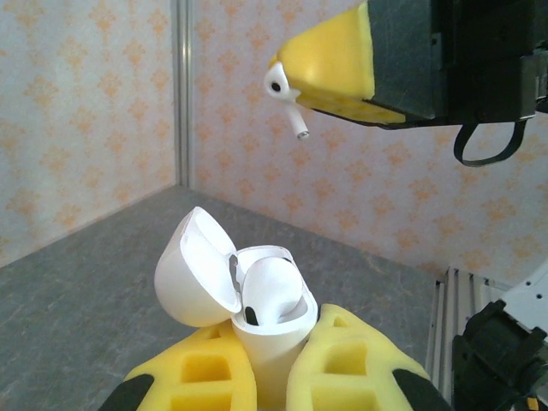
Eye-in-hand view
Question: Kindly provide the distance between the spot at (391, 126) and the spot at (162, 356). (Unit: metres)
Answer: 0.155

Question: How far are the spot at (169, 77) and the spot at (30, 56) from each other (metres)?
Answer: 0.328

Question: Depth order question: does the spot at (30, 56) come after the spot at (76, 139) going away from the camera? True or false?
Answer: false

